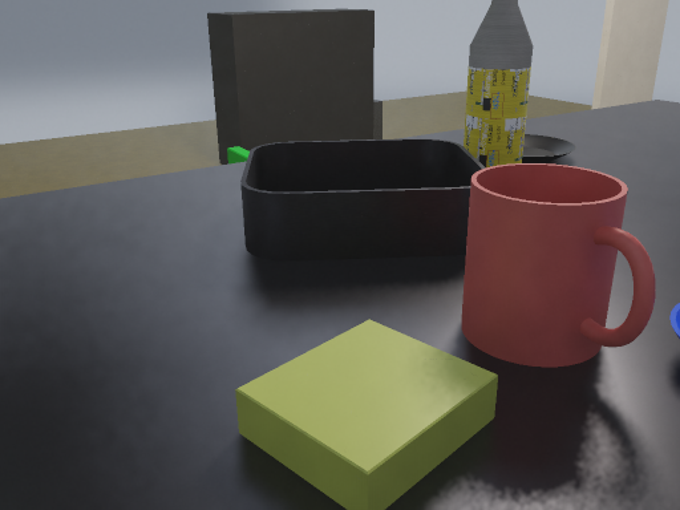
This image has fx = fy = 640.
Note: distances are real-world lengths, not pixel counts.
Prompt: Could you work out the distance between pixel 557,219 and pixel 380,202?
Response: 7 inches

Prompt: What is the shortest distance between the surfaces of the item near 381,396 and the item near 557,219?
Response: 2 inches

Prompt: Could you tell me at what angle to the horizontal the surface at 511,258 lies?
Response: 90°

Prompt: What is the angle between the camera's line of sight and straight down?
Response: 68°

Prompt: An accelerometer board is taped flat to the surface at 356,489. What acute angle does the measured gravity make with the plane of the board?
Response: 0°

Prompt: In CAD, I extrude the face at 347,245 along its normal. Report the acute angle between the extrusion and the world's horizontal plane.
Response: 0°

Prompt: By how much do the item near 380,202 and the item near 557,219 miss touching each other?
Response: 3 inches

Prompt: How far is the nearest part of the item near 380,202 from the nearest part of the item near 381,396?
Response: 6 inches

